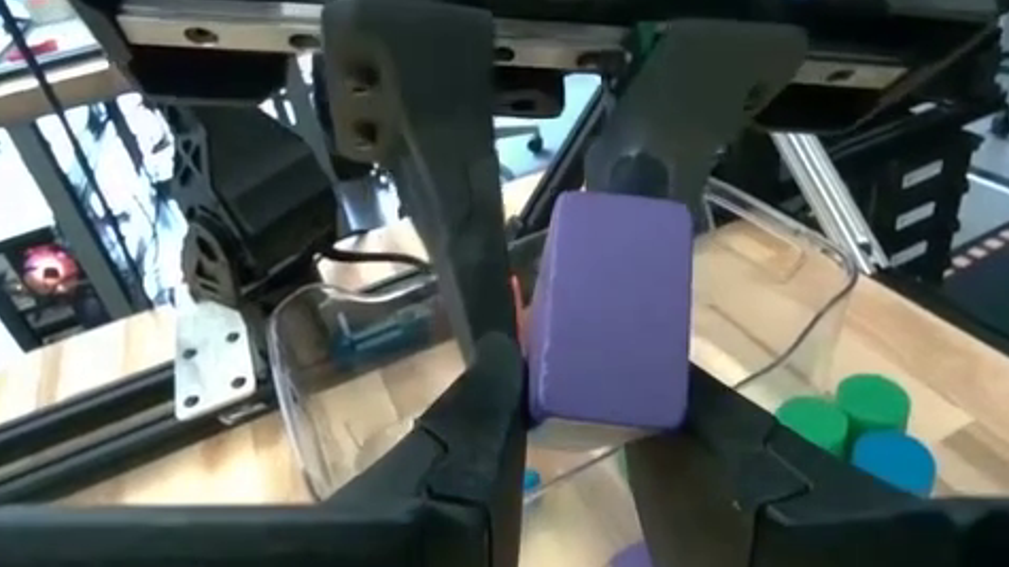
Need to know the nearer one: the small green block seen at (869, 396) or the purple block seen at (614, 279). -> the purple block
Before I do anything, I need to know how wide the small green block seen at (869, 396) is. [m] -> 0.029 meters
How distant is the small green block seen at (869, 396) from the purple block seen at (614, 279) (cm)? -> 27.8 centimeters
